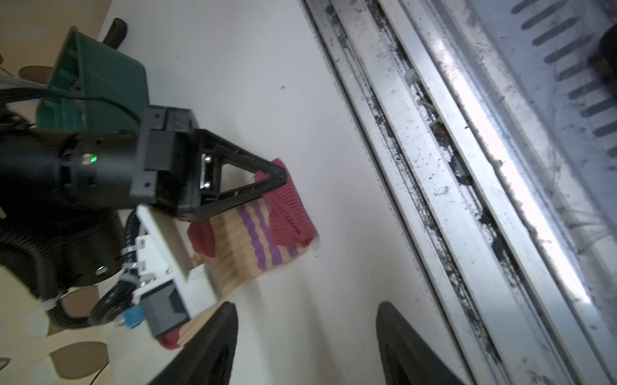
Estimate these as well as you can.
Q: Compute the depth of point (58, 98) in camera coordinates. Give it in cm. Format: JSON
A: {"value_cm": 41.1}
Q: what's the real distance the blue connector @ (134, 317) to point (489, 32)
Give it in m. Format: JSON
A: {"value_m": 0.296}
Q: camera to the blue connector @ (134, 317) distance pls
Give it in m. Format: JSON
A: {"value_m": 0.156}
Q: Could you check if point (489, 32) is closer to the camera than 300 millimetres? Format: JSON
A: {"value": true}
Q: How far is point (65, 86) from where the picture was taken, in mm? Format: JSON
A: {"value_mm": 389}
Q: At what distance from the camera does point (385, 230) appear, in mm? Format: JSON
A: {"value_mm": 169}
